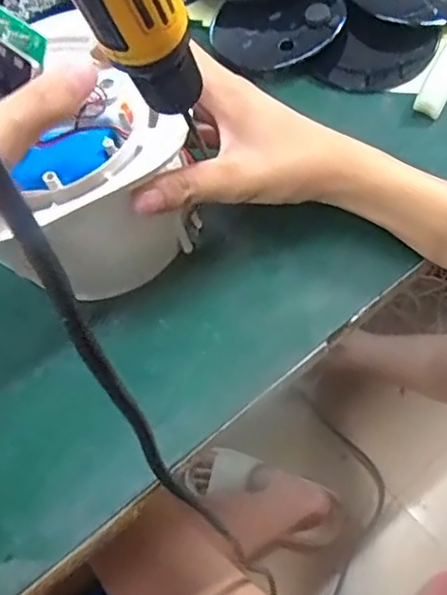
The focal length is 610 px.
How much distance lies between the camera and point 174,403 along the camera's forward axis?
0.334m

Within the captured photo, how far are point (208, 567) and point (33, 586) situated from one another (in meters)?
0.251

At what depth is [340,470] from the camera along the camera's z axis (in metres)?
1.028

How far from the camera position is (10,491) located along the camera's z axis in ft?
1.098

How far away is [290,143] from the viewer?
1.062 ft

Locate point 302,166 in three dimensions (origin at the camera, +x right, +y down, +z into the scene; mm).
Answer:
(42, -70, 321)

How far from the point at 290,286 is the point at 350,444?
75.6 centimetres

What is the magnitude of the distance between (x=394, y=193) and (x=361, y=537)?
82.1 centimetres

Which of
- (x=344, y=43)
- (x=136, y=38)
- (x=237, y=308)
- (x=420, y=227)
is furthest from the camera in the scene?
(x=344, y=43)

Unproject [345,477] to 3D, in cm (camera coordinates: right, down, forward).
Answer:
(20.7, 30.6, 102.2)

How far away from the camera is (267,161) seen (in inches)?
12.67

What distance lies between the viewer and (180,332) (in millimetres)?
358

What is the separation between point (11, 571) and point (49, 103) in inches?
8.75

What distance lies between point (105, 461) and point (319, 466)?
75.9 cm

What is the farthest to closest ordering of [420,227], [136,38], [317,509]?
[317,509] > [420,227] > [136,38]

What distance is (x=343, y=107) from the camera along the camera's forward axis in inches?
16.73

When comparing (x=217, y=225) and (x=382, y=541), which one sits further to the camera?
(x=382, y=541)

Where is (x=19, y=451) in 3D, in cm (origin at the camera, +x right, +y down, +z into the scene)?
(-10.9, 8.3, 34.4)

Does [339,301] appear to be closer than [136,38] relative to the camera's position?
No

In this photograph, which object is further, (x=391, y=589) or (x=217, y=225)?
(x=391, y=589)

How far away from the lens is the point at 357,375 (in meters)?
1.068

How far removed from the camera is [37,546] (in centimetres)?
31.6

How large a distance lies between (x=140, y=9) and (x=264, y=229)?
193 millimetres
